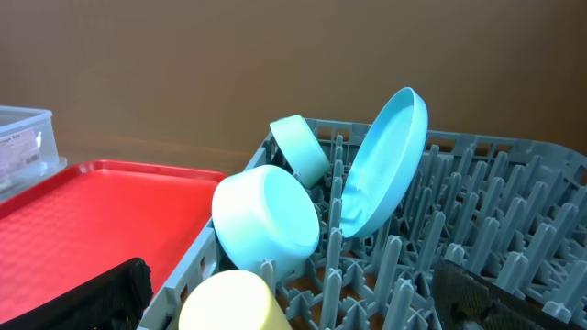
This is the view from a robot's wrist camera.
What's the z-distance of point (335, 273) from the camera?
223 millimetres
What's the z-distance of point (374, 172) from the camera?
399 millimetres
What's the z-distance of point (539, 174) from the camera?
500 millimetres
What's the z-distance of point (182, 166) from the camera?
585 millimetres
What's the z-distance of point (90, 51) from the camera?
635 millimetres
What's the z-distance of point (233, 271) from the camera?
198 millimetres
